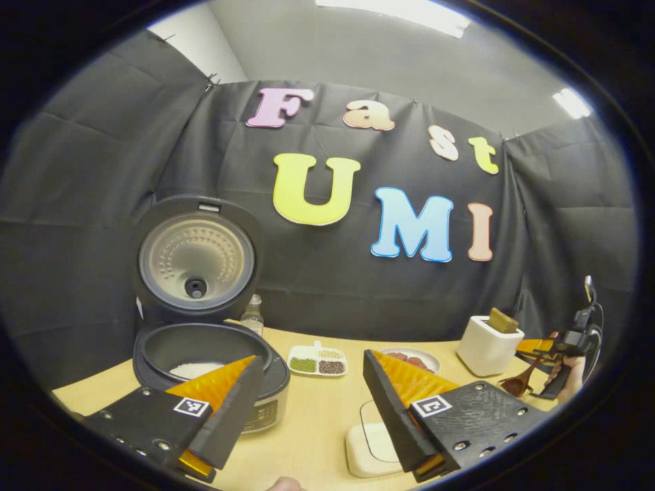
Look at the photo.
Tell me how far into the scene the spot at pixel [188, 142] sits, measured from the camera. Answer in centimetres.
Approximately 77.9 cm.

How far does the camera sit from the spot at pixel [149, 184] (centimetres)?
69.2 cm or so.

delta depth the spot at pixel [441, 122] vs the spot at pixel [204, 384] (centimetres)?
Around 68.3 cm deeper.

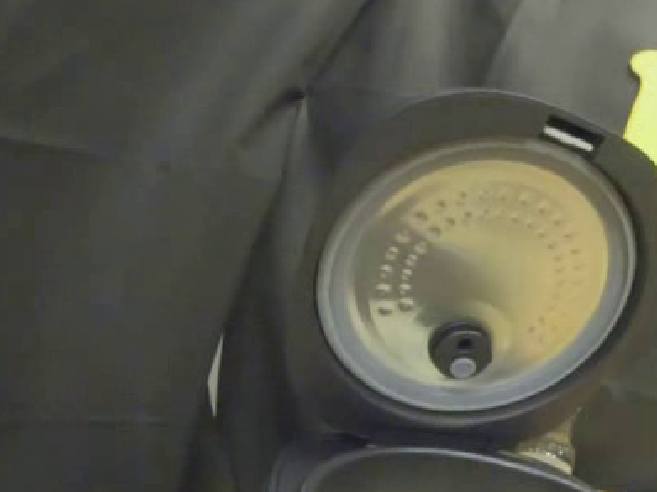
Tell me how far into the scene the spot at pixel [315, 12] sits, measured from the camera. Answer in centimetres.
Approximately 99.8 cm.

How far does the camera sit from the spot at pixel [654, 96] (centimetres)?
76.4 cm or so.

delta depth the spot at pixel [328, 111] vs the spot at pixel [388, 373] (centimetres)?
Around 67.8 cm deeper.

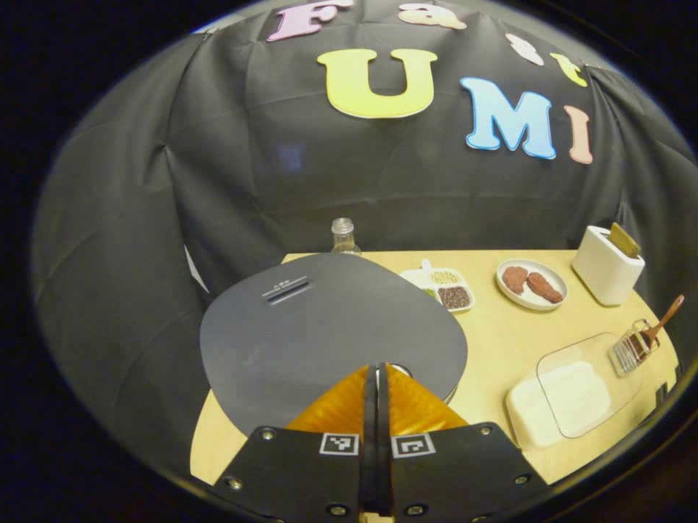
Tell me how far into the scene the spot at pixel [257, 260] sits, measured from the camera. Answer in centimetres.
Approximately 88.2 cm.

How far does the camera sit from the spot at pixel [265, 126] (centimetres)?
57.6 cm or so.

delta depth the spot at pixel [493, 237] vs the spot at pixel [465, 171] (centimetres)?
Around 14.4 cm deeper.

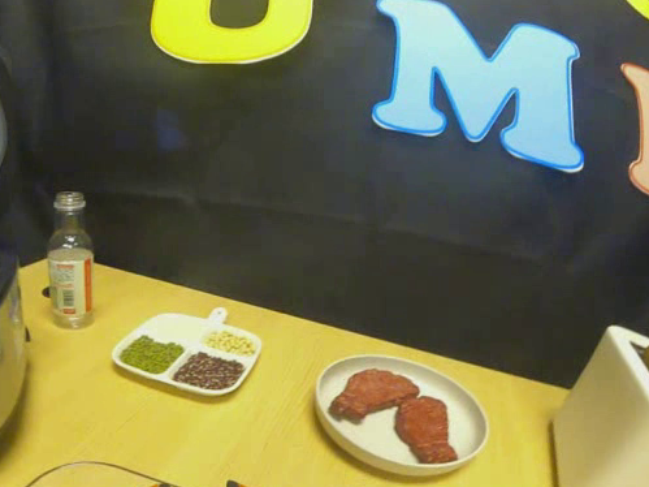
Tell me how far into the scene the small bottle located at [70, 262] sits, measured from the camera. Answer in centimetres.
Approximately 44.5 cm.

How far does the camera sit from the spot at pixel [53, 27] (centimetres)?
59.4 cm or so.

